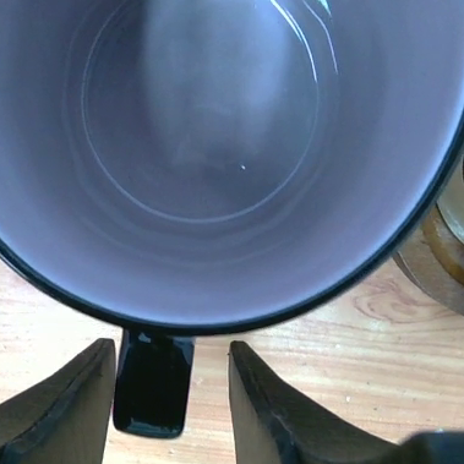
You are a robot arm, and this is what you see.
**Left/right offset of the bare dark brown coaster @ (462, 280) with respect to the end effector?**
Roughly 10.1 cm right.

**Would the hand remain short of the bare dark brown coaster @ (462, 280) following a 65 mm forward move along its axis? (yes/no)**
no

